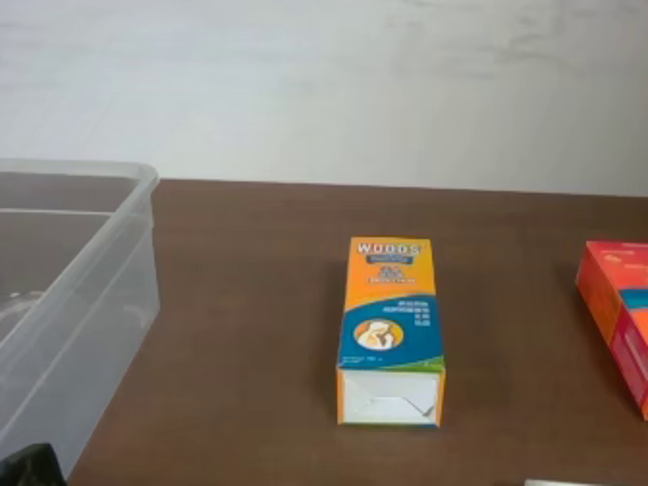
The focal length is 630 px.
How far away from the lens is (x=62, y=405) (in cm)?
30.4

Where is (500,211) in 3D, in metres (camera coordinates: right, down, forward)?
(0.164, -0.029, 0.571)

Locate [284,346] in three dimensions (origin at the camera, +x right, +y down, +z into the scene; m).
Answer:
(-0.024, 0.065, 0.399)

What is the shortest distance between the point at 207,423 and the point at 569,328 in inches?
9.43

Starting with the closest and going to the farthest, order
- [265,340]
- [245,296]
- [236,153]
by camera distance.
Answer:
[265,340] < [245,296] < [236,153]

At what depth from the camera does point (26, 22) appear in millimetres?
597

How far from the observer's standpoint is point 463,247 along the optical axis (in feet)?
1.68

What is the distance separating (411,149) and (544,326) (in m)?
0.26

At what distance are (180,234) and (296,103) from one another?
0.17 meters

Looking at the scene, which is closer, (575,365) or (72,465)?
(72,465)

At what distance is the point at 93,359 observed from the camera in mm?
335

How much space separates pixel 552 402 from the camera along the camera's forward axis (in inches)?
13.63

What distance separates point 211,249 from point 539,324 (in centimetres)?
26.1

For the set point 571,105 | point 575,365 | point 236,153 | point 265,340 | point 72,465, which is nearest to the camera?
point 72,465

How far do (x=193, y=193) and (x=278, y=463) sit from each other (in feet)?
1.16

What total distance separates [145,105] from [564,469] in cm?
49.9

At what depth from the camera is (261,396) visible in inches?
14.14

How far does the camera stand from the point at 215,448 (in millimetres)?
325

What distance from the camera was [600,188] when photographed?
605 millimetres

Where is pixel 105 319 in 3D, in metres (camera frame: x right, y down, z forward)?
(-0.117, 0.041, 0.344)

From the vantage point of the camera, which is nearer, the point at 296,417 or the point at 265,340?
the point at 296,417

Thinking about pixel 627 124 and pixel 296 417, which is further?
pixel 627 124

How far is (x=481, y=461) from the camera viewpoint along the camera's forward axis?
12.22 inches
